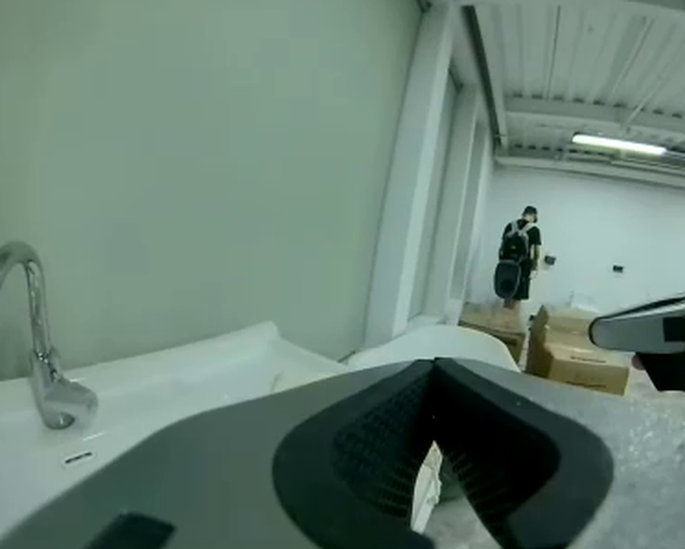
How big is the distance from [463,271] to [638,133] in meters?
2.90

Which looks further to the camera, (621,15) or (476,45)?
(476,45)

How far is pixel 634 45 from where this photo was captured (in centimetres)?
87.4

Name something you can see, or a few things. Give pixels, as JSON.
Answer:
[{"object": "single chrome faucet", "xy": [41, 349]}]

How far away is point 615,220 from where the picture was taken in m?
2.79

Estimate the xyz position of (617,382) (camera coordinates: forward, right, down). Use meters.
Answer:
(1.219, 1.677, 0.821)

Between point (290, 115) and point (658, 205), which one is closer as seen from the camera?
point (290, 115)

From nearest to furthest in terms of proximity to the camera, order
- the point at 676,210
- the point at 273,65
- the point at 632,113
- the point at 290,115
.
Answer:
the point at 273,65, the point at 290,115, the point at 632,113, the point at 676,210

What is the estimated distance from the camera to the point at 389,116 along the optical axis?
1298 millimetres

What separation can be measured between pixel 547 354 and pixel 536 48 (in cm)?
257.1

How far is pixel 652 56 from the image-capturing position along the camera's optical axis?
2.776ft

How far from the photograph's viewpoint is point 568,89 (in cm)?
180.0

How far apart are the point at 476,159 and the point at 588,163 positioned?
1967 millimetres

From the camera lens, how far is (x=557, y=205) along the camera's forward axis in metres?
3.33

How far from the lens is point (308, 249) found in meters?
1.05

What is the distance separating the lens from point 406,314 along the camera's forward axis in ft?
5.23

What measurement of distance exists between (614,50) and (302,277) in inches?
112.21

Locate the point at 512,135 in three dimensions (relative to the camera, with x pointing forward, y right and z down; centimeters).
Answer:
(330.4, 250.4, -209.9)
